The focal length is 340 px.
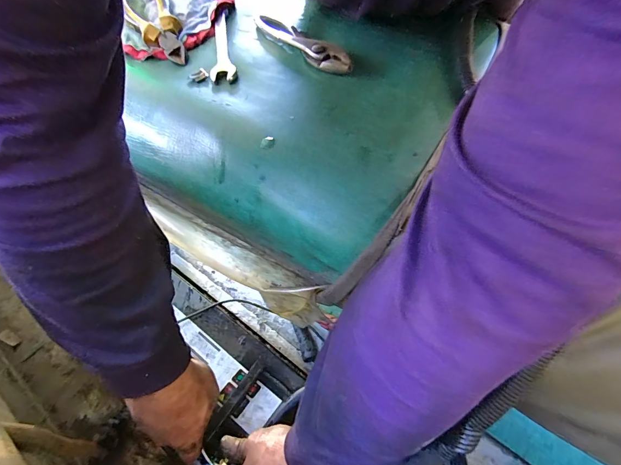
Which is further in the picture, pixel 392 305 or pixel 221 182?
pixel 221 182

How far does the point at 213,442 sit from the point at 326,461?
0.220 metres

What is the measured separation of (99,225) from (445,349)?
22.2 cm

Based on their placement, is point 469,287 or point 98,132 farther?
point 98,132

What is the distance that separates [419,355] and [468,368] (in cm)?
2.5

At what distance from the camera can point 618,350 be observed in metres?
0.194

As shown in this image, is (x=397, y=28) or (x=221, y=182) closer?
(x=221, y=182)

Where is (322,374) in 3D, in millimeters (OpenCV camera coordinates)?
(10, 108, 257)

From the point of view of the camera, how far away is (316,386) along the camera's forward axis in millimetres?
265

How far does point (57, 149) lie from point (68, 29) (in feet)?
0.205

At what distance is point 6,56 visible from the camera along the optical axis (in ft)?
0.531

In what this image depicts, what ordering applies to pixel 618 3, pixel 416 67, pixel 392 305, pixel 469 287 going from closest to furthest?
1. pixel 618 3
2. pixel 469 287
3. pixel 392 305
4. pixel 416 67

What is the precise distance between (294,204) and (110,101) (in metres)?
0.139

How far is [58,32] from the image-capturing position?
171 millimetres

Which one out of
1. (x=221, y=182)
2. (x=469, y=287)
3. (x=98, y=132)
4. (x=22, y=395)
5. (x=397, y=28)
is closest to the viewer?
(x=469, y=287)

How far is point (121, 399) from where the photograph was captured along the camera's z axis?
0.503m

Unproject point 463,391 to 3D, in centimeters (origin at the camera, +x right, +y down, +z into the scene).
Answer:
(7.1, 7.3, 15.5)

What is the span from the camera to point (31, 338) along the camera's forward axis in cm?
57.8

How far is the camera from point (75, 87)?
0.190 metres

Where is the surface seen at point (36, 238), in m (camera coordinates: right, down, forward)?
(-0.162, 0.003, 0.204)

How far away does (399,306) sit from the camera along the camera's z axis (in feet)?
0.594

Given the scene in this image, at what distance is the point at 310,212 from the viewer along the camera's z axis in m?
0.263

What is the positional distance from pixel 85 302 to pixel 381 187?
0.226 metres
